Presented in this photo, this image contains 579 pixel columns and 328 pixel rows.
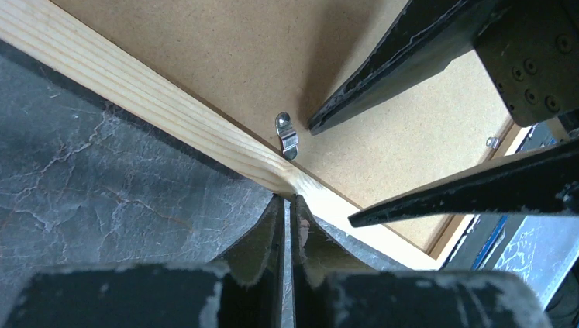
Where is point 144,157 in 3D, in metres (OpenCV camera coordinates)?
(-0.054, -0.003, 0.125)

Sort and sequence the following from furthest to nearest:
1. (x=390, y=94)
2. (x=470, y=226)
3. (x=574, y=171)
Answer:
(x=470, y=226), (x=390, y=94), (x=574, y=171)

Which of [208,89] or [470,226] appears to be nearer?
[208,89]

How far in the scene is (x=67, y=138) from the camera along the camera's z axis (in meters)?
0.109

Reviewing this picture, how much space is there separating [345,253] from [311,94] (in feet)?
0.265

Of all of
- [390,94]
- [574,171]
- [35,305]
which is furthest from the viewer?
[390,94]

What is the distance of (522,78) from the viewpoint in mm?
122

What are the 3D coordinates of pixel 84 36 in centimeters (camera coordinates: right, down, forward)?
(-5.4, -3.3, 8.7)

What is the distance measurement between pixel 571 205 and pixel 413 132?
0.395 ft

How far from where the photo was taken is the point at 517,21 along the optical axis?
0.361ft

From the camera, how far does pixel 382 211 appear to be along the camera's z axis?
12.1cm

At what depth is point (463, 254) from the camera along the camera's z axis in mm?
336

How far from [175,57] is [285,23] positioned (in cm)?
4.4

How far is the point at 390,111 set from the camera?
0.589 ft

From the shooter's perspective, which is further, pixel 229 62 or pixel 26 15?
pixel 229 62

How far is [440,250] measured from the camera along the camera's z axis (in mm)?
259

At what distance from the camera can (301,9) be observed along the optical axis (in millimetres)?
129

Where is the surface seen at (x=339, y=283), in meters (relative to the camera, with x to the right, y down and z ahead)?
(0.005, 0.012, 0.033)

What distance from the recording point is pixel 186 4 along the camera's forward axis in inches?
4.15

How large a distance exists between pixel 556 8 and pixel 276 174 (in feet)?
0.345

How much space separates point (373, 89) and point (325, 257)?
67mm
